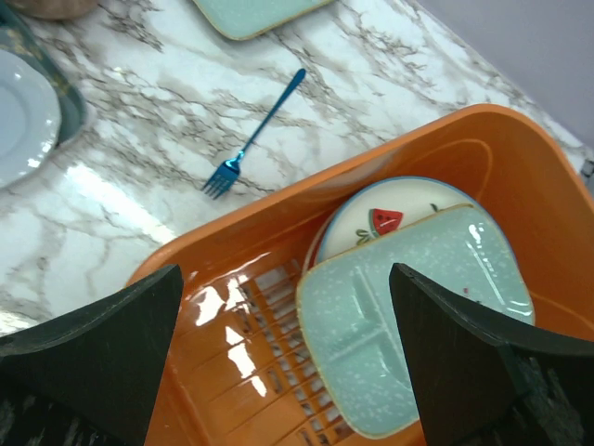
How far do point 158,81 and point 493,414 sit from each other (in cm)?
44.0

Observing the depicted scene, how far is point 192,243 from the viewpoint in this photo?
0.707 feet

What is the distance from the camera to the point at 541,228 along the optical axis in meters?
0.345

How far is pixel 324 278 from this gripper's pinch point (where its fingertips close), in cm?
13.8

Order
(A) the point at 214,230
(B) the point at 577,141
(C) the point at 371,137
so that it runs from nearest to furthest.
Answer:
(A) the point at 214,230 < (C) the point at 371,137 < (B) the point at 577,141

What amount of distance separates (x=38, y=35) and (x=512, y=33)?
0.605 m

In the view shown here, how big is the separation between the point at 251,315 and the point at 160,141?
0.210 meters

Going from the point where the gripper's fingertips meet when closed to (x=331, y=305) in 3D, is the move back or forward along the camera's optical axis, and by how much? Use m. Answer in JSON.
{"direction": "forward", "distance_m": 0.131}

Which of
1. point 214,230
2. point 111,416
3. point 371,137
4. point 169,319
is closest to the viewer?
point 111,416

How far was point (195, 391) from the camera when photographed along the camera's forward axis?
1.072ft

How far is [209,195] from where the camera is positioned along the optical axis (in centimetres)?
39.2

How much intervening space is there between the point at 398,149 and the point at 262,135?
0.199 metres

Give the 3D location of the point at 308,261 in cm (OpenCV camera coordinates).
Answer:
(0.8, 3.4, 33.6)

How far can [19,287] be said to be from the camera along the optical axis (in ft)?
1.076

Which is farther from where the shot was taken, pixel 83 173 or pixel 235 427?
pixel 83 173

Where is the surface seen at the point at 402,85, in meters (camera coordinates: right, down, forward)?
(0.142, -0.193, 0.501)

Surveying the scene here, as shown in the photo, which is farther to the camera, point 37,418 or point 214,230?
point 214,230

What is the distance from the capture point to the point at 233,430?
0.326 meters

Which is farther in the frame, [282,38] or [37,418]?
[282,38]

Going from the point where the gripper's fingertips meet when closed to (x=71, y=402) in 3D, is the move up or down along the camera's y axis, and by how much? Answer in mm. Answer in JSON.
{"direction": "down", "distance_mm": 19}

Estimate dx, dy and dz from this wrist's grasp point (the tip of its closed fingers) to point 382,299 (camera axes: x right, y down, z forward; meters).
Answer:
(0.073, 0.040, 0.143)

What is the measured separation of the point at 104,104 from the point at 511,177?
423mm

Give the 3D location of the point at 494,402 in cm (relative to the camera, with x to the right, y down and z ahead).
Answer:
(3.8, 3.4, 7.0)

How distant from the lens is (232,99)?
0.428 meters

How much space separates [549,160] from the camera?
0.311 metres

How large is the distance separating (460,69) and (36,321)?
24.18 inches

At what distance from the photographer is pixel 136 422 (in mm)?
107
